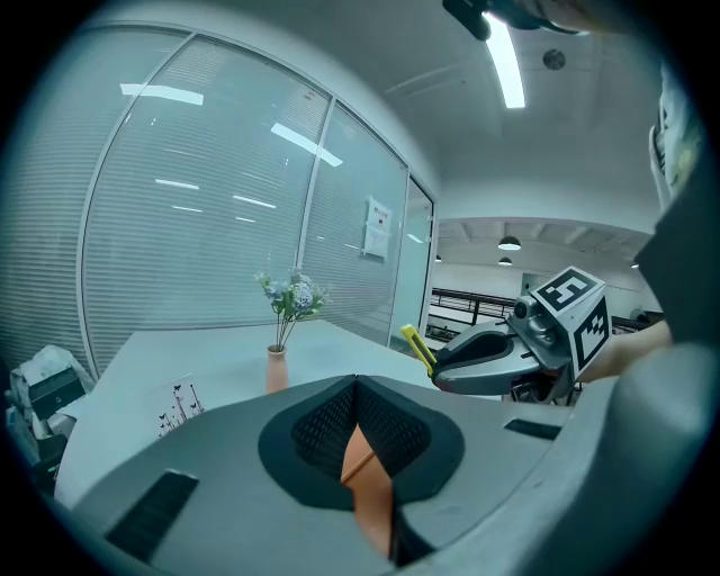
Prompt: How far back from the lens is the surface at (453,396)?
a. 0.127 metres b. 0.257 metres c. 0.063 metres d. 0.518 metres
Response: c

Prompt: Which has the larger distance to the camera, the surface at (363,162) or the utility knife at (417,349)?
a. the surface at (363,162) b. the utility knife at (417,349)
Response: a

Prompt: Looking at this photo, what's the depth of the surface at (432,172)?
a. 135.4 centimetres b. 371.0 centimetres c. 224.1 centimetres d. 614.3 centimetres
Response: c

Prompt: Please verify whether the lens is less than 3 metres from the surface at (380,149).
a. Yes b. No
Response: a

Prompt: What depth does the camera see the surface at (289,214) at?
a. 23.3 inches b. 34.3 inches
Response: b

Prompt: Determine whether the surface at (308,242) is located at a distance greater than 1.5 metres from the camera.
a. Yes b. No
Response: b

